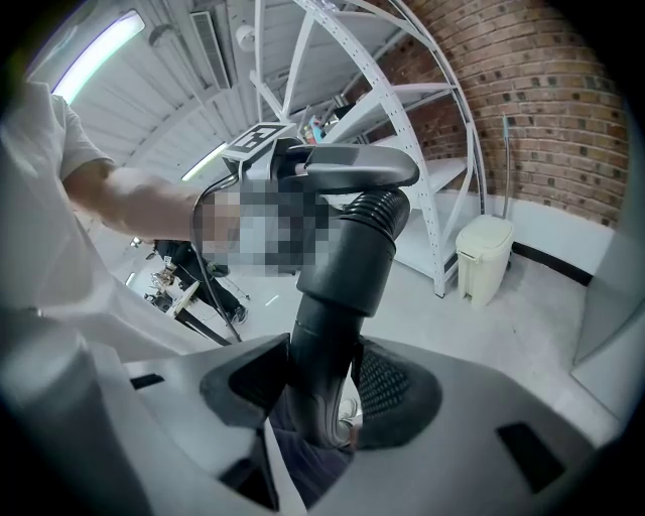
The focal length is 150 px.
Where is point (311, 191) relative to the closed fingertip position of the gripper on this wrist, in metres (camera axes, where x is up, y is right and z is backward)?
(0.112, -0.001, -0.013)

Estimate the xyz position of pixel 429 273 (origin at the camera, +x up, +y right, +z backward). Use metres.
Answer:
(-0.060, 0.603, -0.742)

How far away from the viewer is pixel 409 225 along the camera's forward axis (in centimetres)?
111.6

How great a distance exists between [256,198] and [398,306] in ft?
3.232

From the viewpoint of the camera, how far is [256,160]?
10.7 cm

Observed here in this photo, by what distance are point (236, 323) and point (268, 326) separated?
0.618 meters

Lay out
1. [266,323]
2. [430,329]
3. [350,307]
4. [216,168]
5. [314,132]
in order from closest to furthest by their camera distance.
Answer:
[350,307] → [430,329] → [314,132] → [266,323] → [216,168]

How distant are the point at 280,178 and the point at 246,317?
2061mm

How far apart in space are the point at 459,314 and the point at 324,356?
917 mm

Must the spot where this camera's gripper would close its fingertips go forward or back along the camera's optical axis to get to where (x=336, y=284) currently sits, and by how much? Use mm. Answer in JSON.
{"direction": "back", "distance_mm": 23}

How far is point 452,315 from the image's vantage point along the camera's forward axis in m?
0.642

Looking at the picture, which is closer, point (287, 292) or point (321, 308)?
point (321, 308)

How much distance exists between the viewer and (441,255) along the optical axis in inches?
23.49

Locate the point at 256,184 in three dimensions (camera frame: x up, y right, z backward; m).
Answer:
(0.062, -0.051, -0.108)

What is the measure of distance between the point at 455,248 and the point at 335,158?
3.232ft

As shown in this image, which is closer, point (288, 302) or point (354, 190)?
point (354, 190)

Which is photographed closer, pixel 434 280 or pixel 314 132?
pixel 434 280

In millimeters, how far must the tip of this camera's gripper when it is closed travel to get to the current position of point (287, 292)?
1773

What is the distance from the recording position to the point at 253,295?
2.239 meters

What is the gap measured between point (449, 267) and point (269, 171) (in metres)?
0.996

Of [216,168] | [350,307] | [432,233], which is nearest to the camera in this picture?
[350,307]

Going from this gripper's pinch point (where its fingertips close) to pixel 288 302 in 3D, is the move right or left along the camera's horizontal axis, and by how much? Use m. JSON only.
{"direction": "left", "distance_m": 0.353}

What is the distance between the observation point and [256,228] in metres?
0.121

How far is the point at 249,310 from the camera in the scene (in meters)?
1.948

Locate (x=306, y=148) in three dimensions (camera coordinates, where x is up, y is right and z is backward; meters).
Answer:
(0.096, -0.012, -0.110)

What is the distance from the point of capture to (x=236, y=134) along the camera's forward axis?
280.6 centimetres

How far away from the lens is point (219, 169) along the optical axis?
392.1 cm
